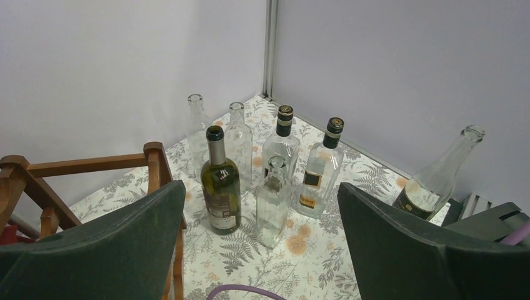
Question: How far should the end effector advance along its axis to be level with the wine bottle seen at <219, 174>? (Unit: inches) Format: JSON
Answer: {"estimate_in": 7.9}

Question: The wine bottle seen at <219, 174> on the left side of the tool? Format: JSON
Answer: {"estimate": true}

